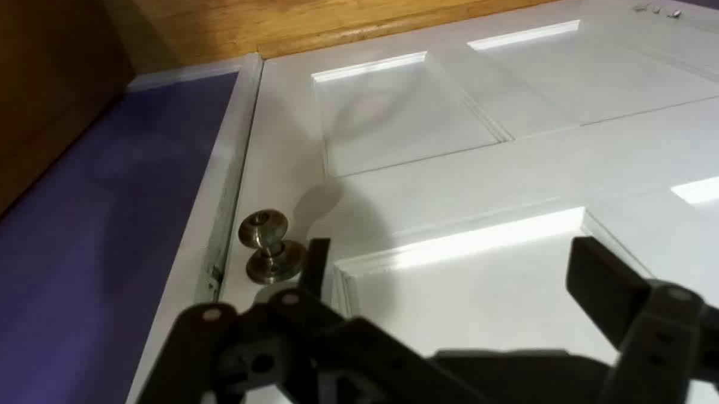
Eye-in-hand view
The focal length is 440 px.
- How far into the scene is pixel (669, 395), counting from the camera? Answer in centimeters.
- The camera is 7.3 cm from pixel (669, 395).
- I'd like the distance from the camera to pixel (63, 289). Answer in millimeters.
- Looks like 519 mm.
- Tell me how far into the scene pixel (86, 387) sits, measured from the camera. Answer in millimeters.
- Estimated at 399 mm.
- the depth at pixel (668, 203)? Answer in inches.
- I'd estimate 18.1 in.
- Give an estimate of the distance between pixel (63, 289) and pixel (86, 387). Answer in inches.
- It comes to 6.7 in.
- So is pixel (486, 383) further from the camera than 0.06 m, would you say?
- yes
